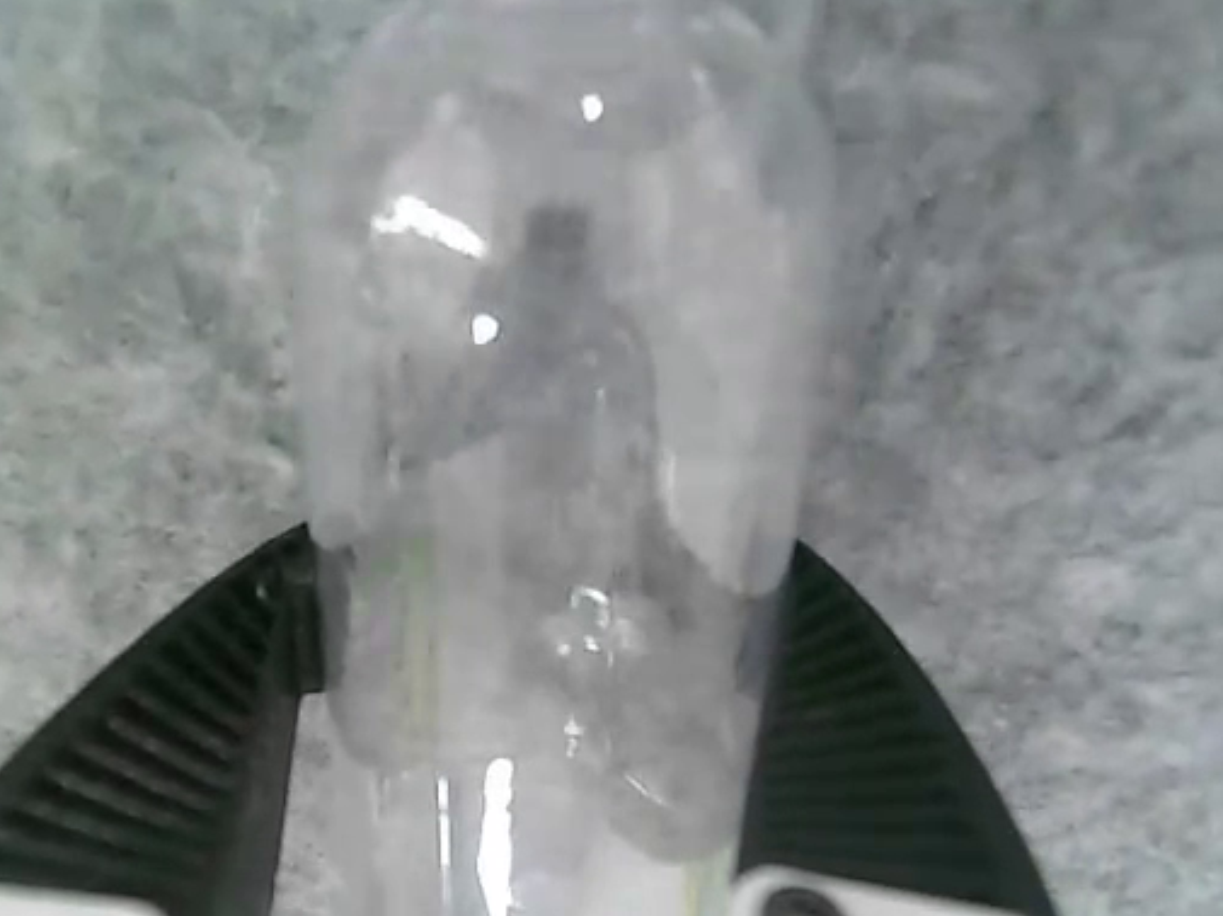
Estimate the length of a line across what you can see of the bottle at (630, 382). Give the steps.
Real size ≈ 5.3 cm
Opposite edges: (299, 382), (812, 382)
Size in pixels = 812 - 299 = 513 px
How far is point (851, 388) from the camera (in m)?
0.113
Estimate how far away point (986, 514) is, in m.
0.120
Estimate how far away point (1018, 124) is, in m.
0.100
